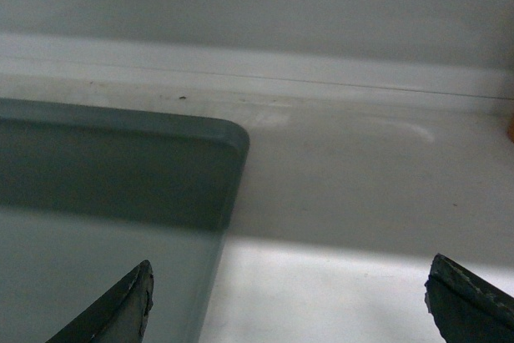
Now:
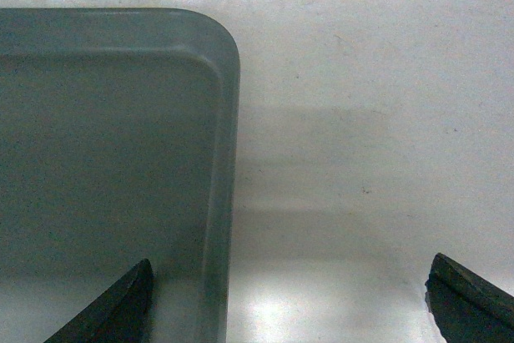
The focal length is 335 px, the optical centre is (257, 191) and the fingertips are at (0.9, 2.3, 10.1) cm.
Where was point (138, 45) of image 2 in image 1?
[201, 133]
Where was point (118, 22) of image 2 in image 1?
[196, 123]
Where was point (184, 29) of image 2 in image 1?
[224, 129]
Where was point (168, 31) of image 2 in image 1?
[216, 129]
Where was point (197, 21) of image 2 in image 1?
[231, 125]
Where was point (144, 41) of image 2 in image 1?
[204, 132]
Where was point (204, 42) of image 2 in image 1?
[232, 135]
